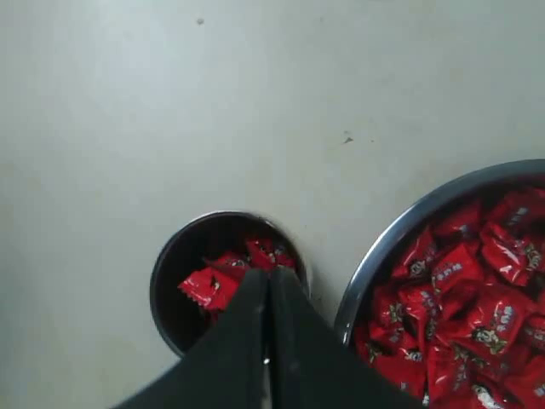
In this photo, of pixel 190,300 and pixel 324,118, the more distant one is pixel 324,118.
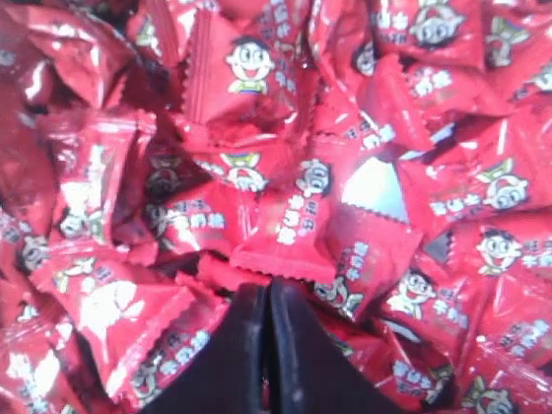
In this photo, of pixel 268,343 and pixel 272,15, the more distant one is pixel 272,15.
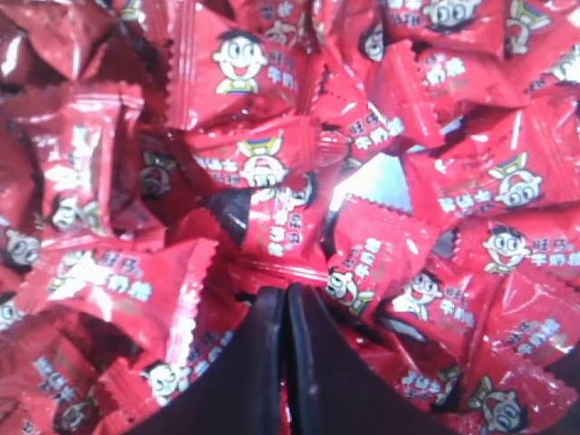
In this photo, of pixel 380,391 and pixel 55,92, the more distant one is pixel 55,92.
